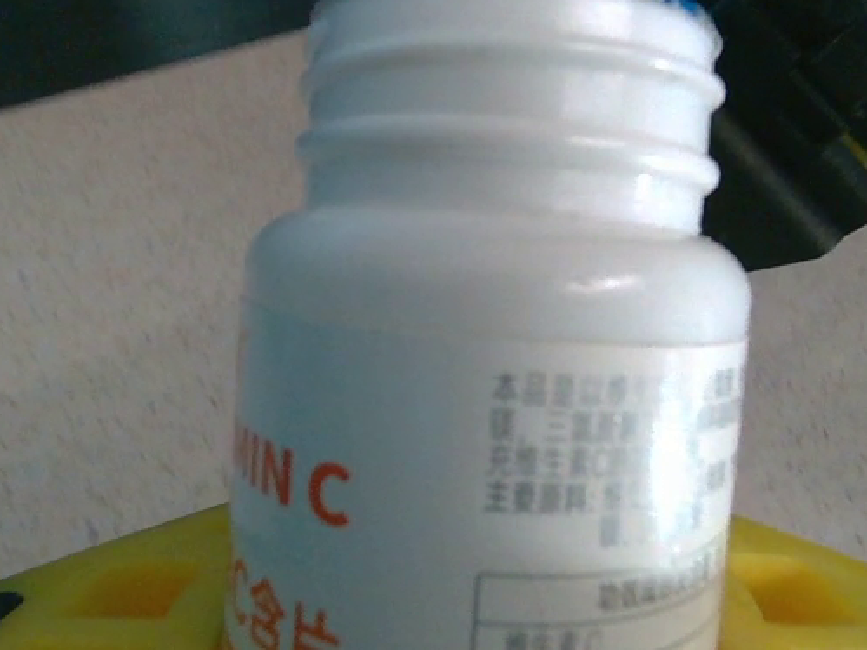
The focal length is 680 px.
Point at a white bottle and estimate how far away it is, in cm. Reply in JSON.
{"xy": [494, 320], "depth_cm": 4.5}
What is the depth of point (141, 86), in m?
0.525
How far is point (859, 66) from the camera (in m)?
0.152
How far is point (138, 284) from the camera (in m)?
0.376
